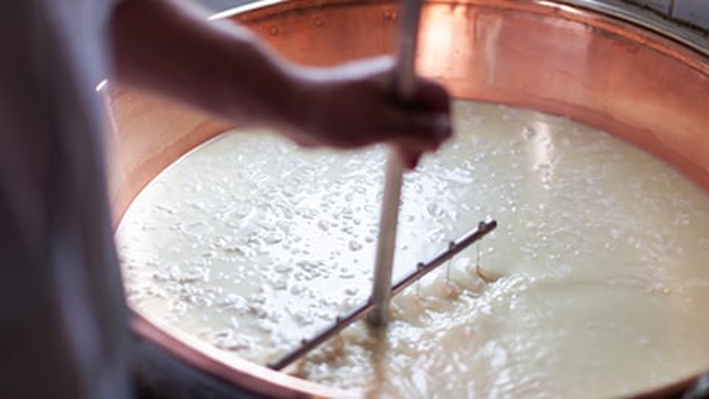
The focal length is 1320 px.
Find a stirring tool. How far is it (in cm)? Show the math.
Location: (393, 291)
Opposite edges: (272, 368), (497, 223)
Span in pixels = √((497 − 272)² + (368 − 223)²) = 268 px
True span ≈ 43.0 cm
Distance from the camera = focal length × true span / span in pixels = 1320 × 43.0 / 268 = 211.8 cm
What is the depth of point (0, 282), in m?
1.36
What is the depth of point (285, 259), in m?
2.32
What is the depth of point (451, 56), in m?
2.81
